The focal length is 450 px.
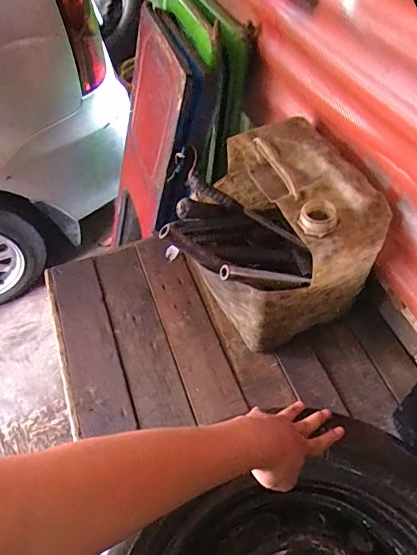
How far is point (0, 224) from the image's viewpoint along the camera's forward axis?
1499 millimetres

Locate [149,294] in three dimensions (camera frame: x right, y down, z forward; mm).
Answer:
(-123, 35, 924)

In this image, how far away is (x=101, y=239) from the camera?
1753mm

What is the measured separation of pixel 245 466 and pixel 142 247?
626 mm

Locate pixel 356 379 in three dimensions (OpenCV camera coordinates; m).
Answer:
(0.273, 0.188, 0.822)

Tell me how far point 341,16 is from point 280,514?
0.701m

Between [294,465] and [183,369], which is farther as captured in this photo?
[183,369]

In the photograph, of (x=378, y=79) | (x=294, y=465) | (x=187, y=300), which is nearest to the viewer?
(x=294, y=465)

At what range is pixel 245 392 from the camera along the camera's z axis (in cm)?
82.3

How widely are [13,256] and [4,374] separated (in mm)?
431

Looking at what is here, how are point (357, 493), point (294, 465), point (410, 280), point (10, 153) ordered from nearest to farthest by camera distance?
1. point (294, 465)
2. point (357, 493)
3. point (410, 280)
4. point (10, 153)

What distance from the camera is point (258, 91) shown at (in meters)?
1.009

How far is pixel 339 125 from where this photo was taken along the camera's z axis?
0.743 m

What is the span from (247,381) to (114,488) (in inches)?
21.88

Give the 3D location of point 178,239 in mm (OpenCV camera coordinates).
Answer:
(-49, -61, 717)

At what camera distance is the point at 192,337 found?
871 millimetres

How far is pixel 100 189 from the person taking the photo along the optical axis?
159.0 centimetres

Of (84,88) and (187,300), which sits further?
(84,88)

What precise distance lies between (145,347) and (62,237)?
3.081 feet

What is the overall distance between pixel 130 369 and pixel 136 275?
208mm

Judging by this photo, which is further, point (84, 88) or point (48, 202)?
point (48, 202)

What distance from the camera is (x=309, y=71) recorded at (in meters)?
0.780

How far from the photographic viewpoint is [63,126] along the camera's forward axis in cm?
139.5
